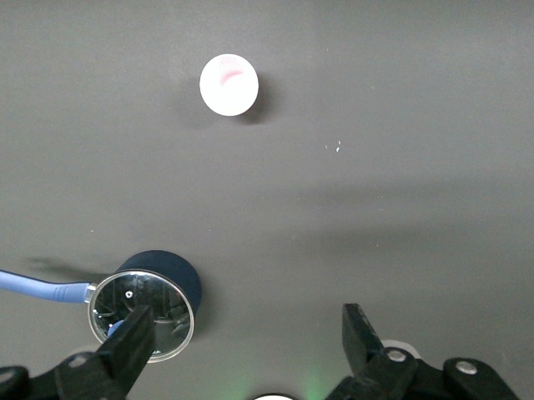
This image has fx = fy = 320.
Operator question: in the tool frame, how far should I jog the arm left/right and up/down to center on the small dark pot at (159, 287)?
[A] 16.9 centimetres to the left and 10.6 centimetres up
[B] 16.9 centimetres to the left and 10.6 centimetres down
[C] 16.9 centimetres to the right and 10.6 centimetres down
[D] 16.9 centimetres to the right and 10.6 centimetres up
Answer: [B]
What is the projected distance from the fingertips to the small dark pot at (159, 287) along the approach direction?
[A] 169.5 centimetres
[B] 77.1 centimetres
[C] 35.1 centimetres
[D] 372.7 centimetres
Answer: [C]
